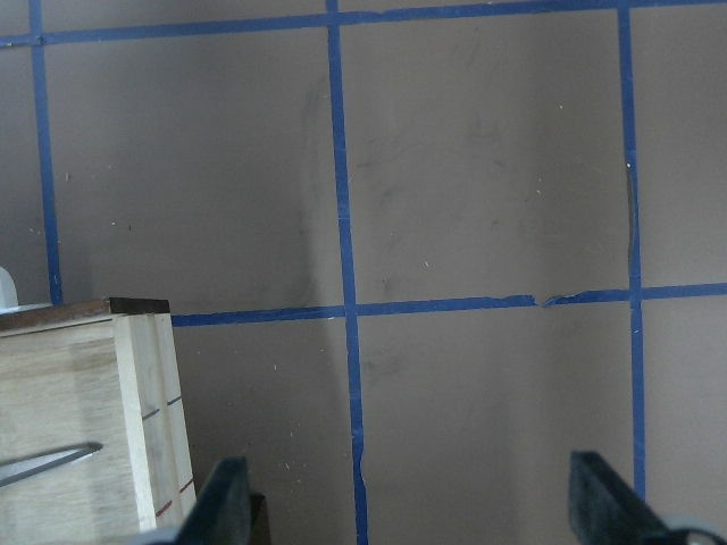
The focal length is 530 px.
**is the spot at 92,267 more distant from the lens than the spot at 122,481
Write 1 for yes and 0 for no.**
1

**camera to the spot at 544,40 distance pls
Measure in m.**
0.423 m

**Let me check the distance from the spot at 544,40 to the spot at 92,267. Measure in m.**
0.413 m

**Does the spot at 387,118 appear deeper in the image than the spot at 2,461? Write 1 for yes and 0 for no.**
1

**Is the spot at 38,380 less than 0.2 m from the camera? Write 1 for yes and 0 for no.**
0

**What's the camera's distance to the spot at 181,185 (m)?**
0.431 m

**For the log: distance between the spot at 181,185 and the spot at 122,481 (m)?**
0.227 m

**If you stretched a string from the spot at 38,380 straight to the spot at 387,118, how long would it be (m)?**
0.311 m

